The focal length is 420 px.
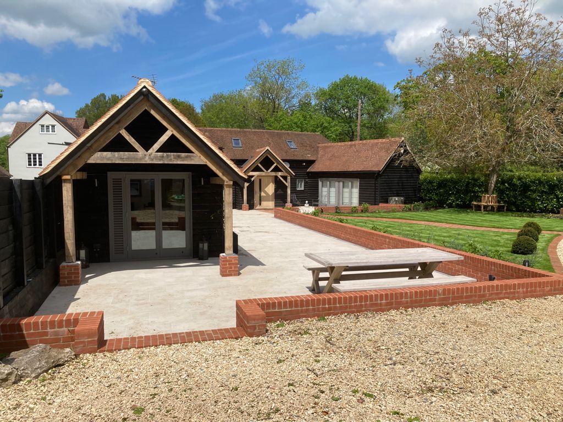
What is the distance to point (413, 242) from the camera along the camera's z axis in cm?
1160

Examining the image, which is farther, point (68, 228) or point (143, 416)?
point (68, 228)

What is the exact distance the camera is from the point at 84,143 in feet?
29.3

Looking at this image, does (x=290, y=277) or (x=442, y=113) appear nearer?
(x=290, y=277)

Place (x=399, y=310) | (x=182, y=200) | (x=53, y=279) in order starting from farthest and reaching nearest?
(x=182, y=200) > (x=53, y=279) > (x=399, y=310)

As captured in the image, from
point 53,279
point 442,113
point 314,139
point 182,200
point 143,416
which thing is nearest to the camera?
point 143,416

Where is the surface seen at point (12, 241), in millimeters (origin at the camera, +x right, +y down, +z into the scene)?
(-4245, 482, 6668)

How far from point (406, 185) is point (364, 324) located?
26107mm

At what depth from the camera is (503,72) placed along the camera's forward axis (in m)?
33.7

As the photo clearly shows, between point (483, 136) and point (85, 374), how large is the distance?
27.5 metres

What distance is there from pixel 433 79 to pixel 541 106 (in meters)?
7.87

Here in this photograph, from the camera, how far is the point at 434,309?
7020 millimetres

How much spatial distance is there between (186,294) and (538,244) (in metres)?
11.7

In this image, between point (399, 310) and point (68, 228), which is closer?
point (399, 310)

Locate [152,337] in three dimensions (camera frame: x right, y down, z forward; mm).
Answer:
(-1708, 1672, 5566)

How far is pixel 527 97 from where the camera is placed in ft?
85.4

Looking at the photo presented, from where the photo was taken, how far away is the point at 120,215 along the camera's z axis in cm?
1136

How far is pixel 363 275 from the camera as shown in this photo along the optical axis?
8.43 metres

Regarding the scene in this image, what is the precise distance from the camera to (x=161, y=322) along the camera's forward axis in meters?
6.80

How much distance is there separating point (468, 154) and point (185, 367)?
85.6 feet

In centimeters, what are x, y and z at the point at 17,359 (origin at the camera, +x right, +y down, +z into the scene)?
(-295, 166, 471)

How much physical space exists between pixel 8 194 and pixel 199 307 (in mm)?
3565

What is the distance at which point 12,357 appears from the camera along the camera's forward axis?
15.7ft
